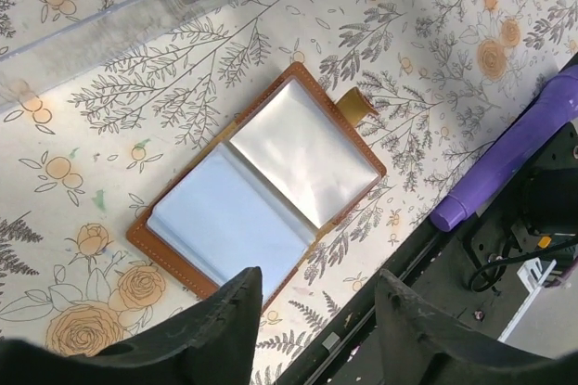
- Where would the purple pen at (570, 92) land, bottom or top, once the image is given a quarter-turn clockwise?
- bottom
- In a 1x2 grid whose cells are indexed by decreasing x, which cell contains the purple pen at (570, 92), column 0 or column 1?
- column 0
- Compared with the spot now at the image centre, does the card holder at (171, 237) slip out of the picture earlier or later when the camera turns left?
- later
